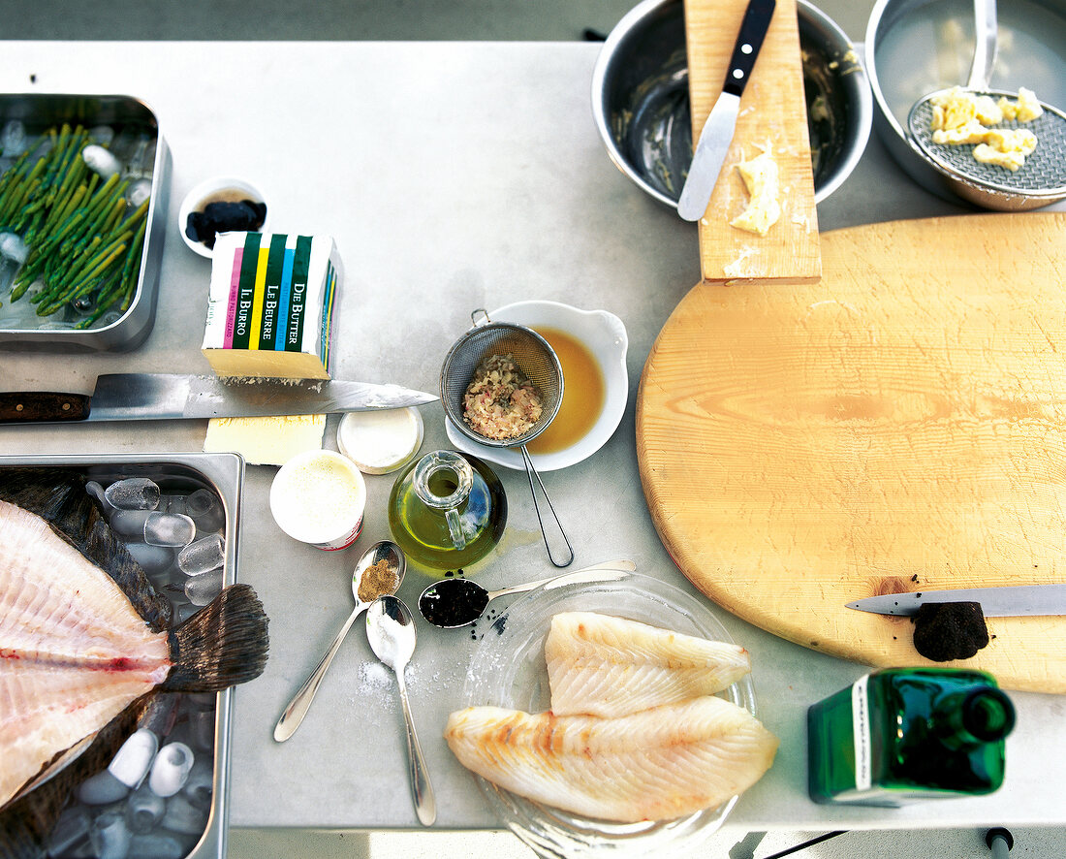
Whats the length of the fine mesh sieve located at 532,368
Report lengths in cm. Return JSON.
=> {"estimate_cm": 17.2}
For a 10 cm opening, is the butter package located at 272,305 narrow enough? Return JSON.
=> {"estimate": true}
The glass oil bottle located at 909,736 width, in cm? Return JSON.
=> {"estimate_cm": 7.1}
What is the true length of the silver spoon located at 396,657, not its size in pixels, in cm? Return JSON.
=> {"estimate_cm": 14.5}
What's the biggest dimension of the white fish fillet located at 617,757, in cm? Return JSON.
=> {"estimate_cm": 18.6}
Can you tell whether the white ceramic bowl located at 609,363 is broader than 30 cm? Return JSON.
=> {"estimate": false}
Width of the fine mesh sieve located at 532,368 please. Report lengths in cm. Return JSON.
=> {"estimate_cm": 7.8}
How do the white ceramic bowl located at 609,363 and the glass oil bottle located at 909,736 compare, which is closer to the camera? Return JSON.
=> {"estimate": "glass oil bottle"}
